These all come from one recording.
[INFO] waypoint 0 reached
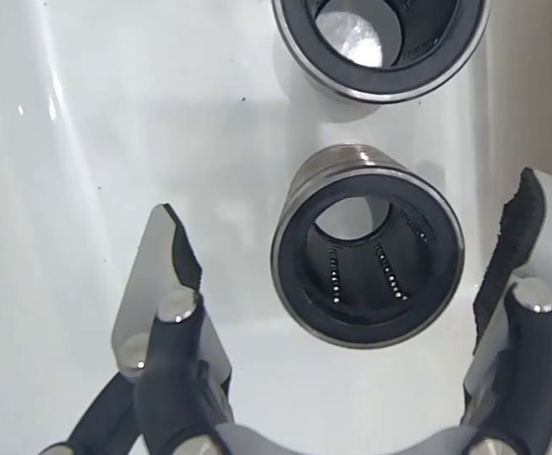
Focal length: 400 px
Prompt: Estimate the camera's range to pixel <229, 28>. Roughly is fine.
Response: 16 cm

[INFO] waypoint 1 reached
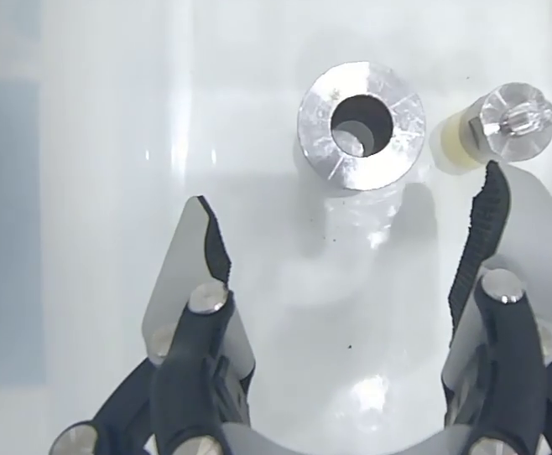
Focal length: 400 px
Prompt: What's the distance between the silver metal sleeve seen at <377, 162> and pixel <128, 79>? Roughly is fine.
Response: 11 cm

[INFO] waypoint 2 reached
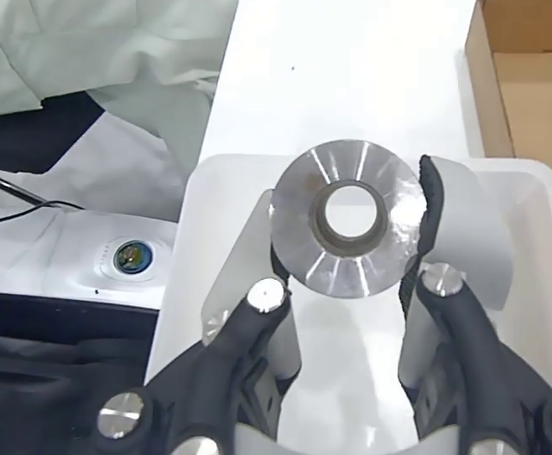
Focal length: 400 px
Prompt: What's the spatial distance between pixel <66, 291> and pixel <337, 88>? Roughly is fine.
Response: 44 cm

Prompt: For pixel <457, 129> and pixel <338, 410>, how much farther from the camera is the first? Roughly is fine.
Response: 7 cm

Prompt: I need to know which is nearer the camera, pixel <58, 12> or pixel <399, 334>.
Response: Pixel <399, 334>

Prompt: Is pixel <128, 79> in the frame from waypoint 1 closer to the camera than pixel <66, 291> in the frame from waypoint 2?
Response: Yes

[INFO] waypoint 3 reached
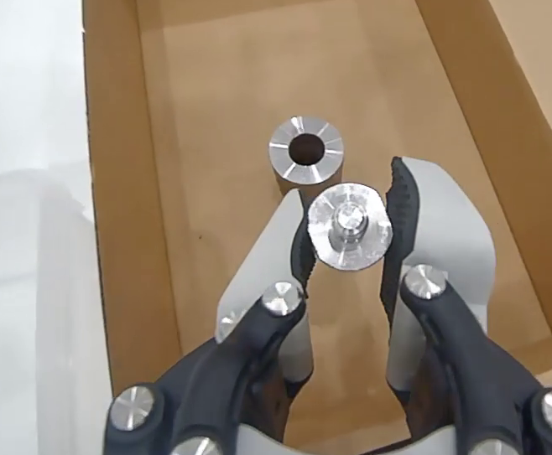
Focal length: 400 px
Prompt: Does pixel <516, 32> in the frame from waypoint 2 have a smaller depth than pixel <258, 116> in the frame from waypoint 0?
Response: No

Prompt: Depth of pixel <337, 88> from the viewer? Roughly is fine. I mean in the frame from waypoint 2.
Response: 36 cm

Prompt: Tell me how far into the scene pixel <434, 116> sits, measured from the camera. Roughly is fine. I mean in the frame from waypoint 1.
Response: 16 cm

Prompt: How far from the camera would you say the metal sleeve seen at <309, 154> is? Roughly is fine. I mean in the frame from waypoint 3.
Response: 21 cm

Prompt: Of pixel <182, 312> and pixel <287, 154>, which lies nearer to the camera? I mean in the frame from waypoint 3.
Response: Pixel <287, 154>

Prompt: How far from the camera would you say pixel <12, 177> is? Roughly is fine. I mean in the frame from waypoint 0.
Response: 18 cm

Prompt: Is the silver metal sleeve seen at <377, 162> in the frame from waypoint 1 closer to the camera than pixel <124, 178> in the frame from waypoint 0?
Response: Yes

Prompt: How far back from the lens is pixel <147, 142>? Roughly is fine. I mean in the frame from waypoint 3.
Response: 26 cm

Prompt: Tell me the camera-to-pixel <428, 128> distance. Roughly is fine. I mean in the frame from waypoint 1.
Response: 16 cm

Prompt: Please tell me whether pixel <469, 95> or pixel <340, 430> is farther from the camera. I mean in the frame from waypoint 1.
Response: Pixel <340, 430>

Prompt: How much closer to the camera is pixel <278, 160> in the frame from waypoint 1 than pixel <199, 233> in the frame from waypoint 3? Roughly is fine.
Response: 8 cm

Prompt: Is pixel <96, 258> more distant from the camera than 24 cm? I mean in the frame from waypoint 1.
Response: No

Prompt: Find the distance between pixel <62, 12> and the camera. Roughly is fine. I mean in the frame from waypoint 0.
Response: 16 cm

